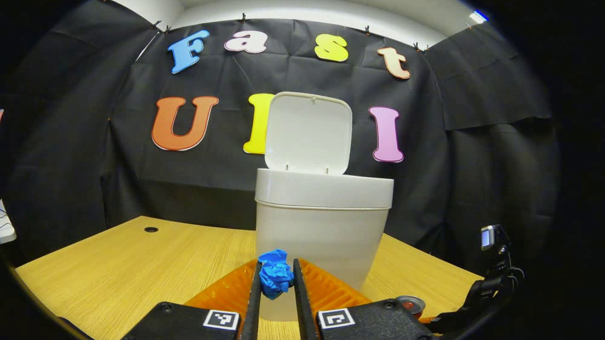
Please give distance of the surface at (x=268, y=78) from the surface at (x=291, y=184). A rough figure will do.
Answer: 737 millimetres
Between the surface at (x=139, y=243) and the surface at (x=364, y=186), how far is it? A rough figure will do.
Answer: 574 millimetres
Give me the range from the camera to the surface at (x=139, y=243). A rough figure will do.
Answer: 356 millimetres
Give the depth of the surface at (x=364, y=186) relative to the camera. A rough figure will do.
Answer: 221 millimetres
Along the viewing direction, how far away is the surface at (x=413, y=116)? A rough figure will do.
Answer: 829 millimetres
Find out if the surface at (x=367, y=143) is farther than 400 millimetres from the camera
Answer: Yes
